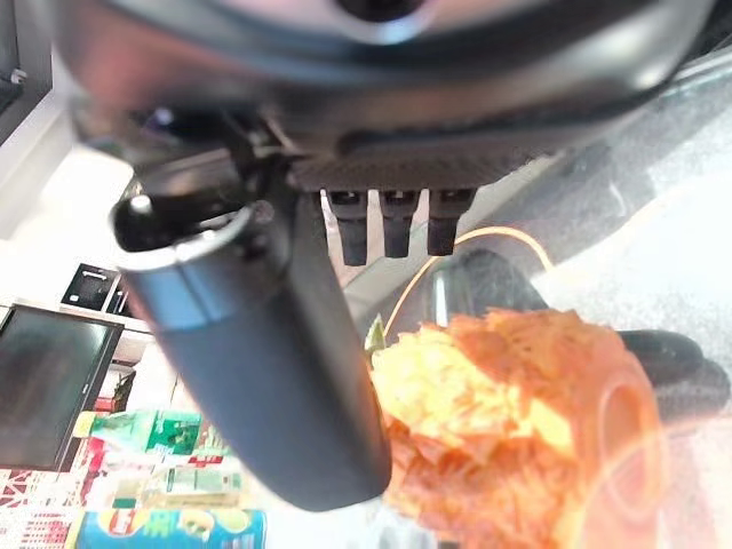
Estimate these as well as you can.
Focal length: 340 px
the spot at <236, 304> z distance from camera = 5.4 centimeters
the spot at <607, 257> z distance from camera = 18.4 centimeters
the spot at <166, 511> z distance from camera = 36.1 centimeters
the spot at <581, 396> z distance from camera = 11.2 centimeters
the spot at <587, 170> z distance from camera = 21.0 centimeters
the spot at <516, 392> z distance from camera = 11.4 centimeters
